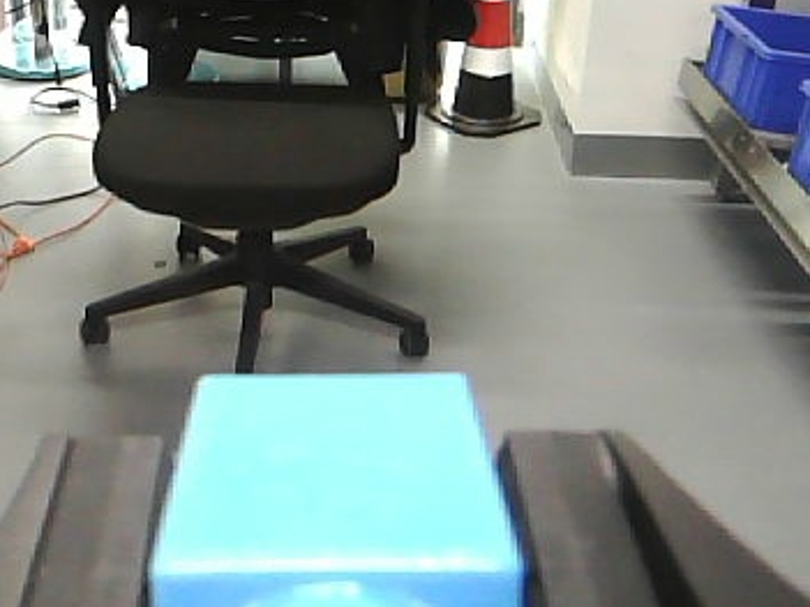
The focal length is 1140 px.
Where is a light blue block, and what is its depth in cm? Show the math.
Position in the image: (338, 578)
Edges: (151, 586), (520, 586)
Span in pixels = 520 - 151 = 369 px
Real span ≈ 2.8 cm
Depth = focal length × real span / span in pixels = 1140 × 2.8 / 369 = 8.7 cm
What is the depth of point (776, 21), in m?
2.252
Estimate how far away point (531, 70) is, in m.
3.195
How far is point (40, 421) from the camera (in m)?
1.832
